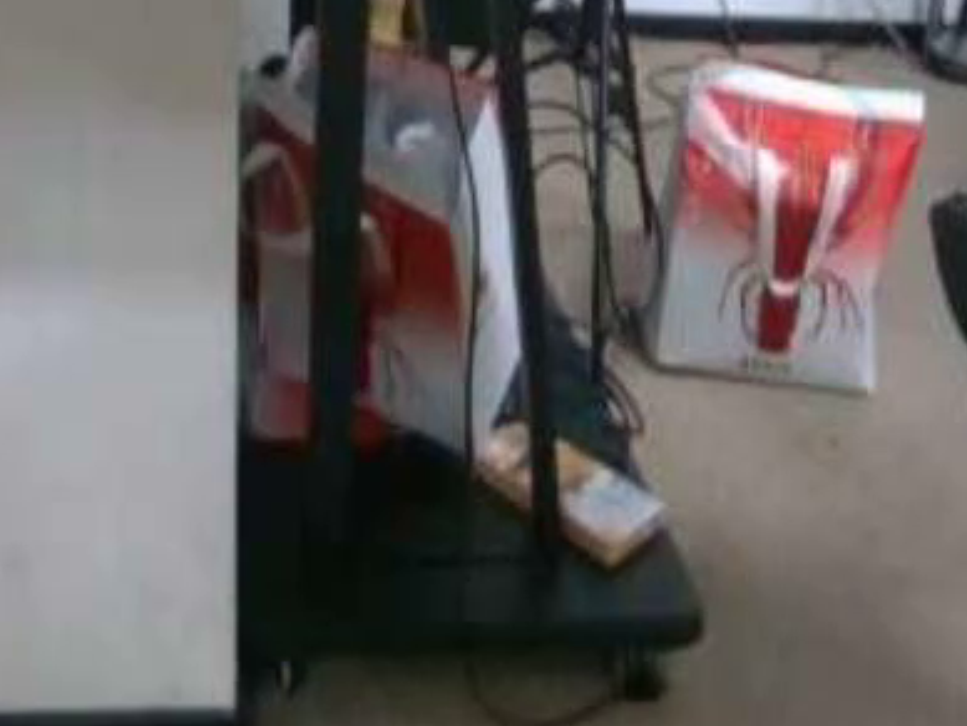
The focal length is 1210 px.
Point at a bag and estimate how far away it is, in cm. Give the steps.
Location: (791, 167)
Endpoints: (663, 207), (886, 243)
Size in pixels = sqrt((886 - 663)^2 + (243 - 207)^2) = 226 px
True size: about 27.5 cm
Distance = focal length * true size / size in pixels = 1210 * 27.5 / 226 = 147.2 cm
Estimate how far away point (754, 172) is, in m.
1.518
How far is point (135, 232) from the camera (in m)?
0.872
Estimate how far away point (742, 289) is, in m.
1.552
